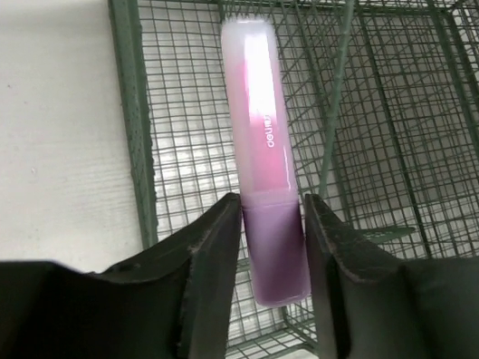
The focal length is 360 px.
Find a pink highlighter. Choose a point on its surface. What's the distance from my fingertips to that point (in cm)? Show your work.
Where the fingertips would meet: pixel (272, 199), depth ≈ 14.9 cm
Pink highlighter: pixel (263, 158), depth ≈ 13.7 cm
Ahead = object depth − fingertip depth = 13.7 − 14.9 = -1.2 cm
Right of the fingertips ≈ -0.3 cm
Down from the fingertips ≈ -1.7 cm
Straight-line distance = √(ahead² + right² + down²) = √((-1.2)² + (-0.3)² + (-1.7)²) = 2.1 cm
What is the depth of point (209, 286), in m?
0.10
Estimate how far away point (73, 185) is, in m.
0.25
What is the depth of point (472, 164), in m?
0.40
